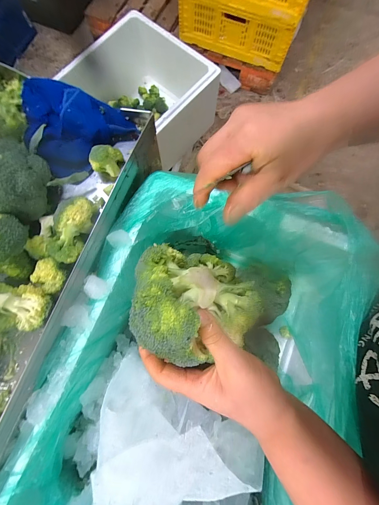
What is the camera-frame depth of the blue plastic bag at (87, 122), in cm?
37.5
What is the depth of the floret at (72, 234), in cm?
32.2
